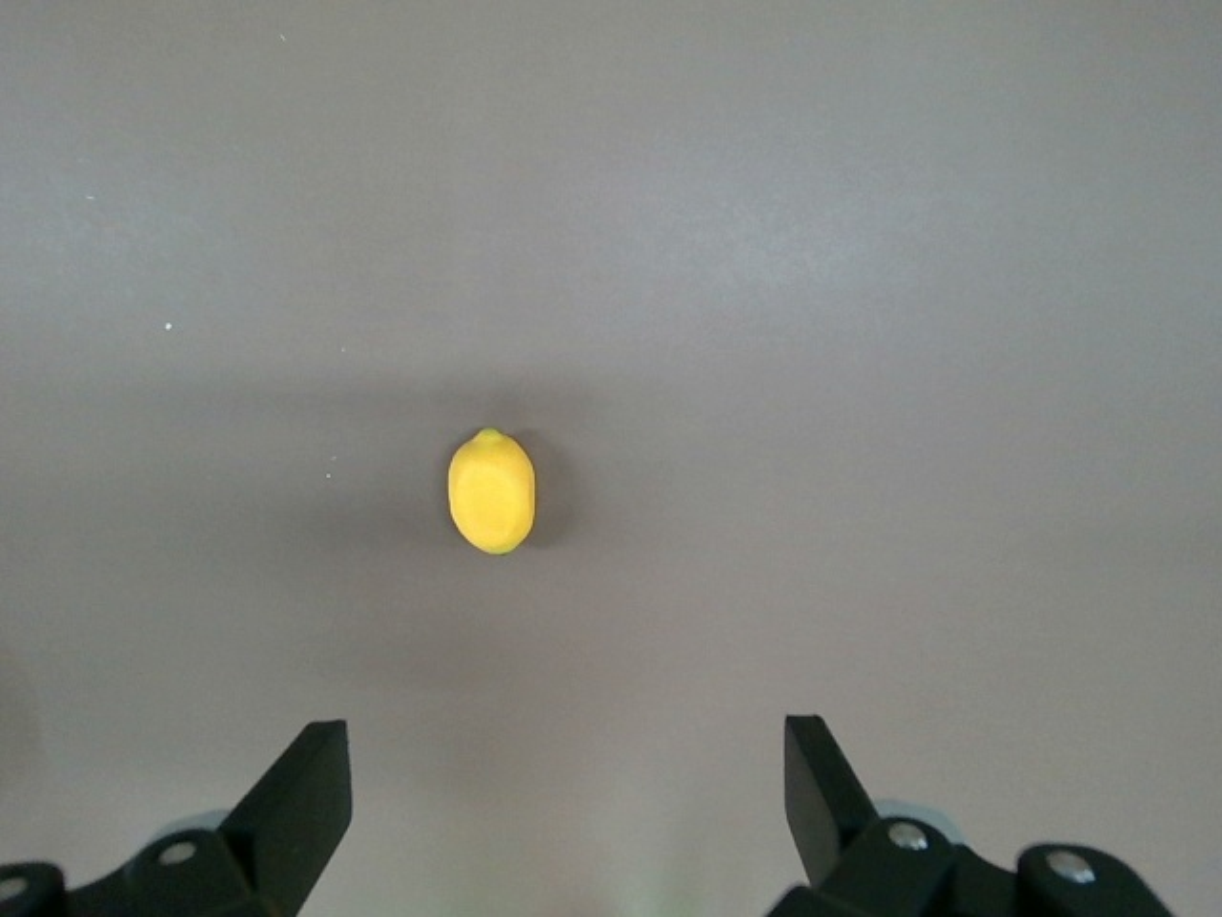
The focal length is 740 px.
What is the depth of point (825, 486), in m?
0.56
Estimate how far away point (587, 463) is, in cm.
56.1
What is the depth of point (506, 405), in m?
0.55
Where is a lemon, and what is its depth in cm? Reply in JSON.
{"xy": [489, 467], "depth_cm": 50.6}
